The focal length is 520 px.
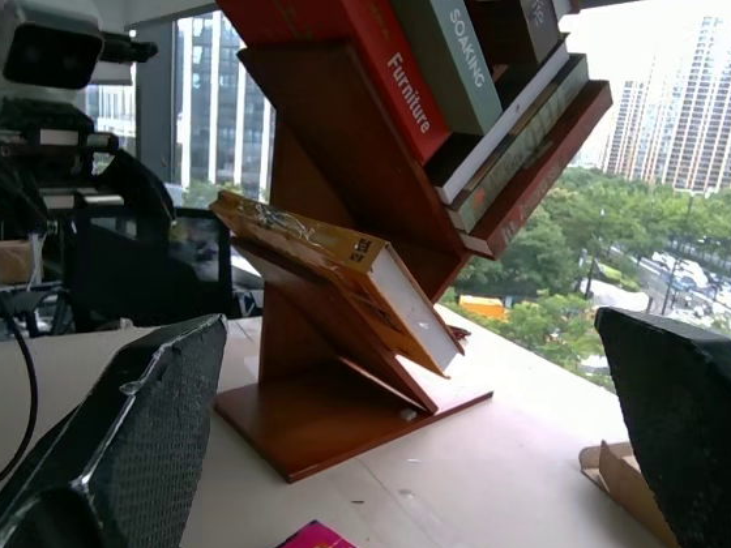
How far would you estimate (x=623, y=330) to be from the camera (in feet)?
0.302

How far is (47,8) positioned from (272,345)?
0.385 metres

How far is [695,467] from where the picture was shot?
72 millimetres

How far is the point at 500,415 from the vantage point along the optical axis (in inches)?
22.17

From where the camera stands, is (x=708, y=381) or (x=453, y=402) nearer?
(x=708, y=381)

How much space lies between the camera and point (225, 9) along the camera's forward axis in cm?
38.0

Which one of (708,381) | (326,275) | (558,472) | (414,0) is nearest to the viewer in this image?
(708,381)

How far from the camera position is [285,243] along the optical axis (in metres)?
0.397

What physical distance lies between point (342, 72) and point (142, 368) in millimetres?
308

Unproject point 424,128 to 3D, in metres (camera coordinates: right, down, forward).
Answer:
(0.043, -0.105, 0.372)

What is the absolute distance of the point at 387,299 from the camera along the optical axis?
0.340 m

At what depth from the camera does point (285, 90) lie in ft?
1.335

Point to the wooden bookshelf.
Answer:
(342, 415)

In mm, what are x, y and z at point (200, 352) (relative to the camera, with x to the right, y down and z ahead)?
(-28, 14, 88)

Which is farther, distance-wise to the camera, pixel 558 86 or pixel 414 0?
pixel 558 86

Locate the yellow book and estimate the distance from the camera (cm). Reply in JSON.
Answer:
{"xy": [342, 272], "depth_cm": 34.8}

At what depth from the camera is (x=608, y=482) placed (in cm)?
44.7

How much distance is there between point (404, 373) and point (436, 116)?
23.8cm

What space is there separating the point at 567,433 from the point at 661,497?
0.505 meters
